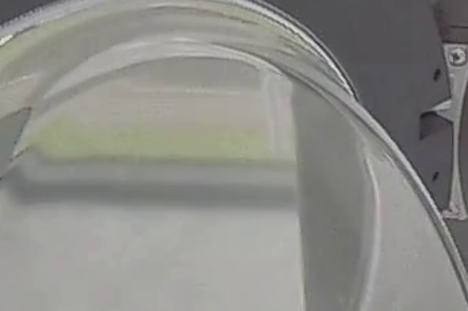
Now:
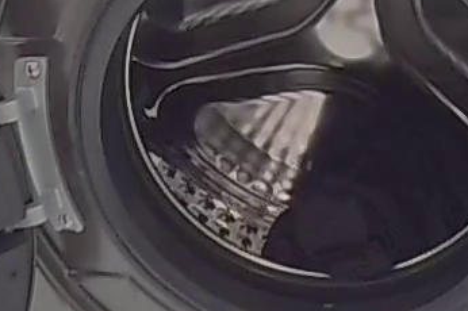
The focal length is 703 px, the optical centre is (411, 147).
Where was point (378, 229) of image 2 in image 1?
out of view
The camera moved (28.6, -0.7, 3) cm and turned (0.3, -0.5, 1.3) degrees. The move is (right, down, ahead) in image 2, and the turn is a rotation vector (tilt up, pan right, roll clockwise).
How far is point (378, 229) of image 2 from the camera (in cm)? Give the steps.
Match in image 1: out of view, so can't triangulate
Depth by eye ≈ 58.4 cm
